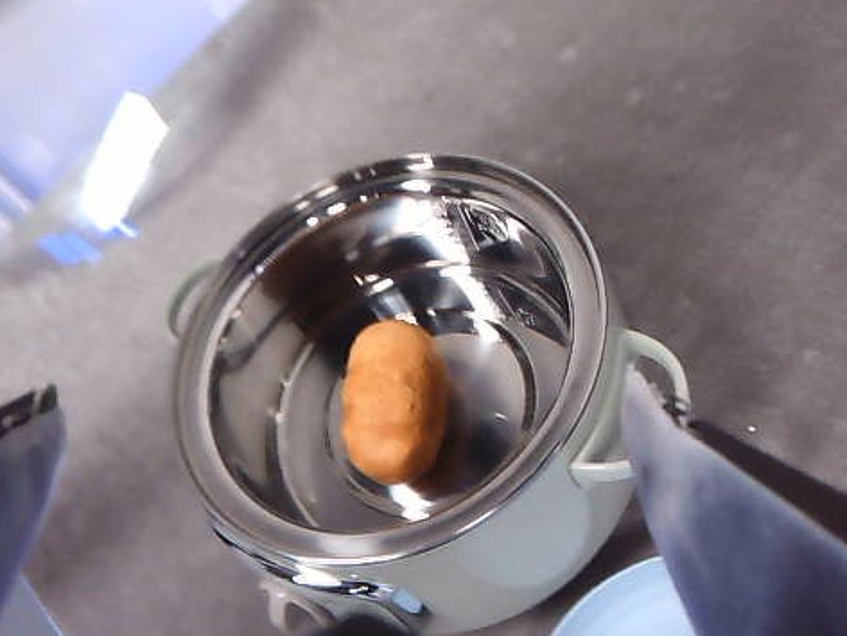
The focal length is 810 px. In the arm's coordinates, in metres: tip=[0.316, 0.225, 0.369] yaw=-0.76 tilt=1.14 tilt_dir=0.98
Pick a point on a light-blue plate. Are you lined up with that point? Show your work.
Light-blue plate: at (628, 635)
Spot straight below the gripper: below the picture
Error right in the picture ≈ 0.038 m
Error up in the picture ≈ -0.053 m, after correcting for the viewing angle (in raw pixels, the point is above the landing spot)
Picture right, in the arm's axes = (cos(yaw), sin(yaw)) = (cos(-0.76), sin(-0.76)) = (0.725, -0.689)
Picture up, in the arm's axes = (-sin(yaw), cos(yaw)) = (0.689, 0.725)
Move = error right × picture right + error up × picture up = 0.038 × (0.725, -0.689) + (-0.053) × (0.689, 0.725) = (-0.009, -0.065) m
Goal = tip + move = (0.316, 0.225) + (-0.009, -0.065) = (0.307, 0.160) m
Distance to move = √((-0.009)² + (-0.065)²) = 0.066 m
Lined up (within 0.02 m)? 0.066 ≥ 0.02, so no
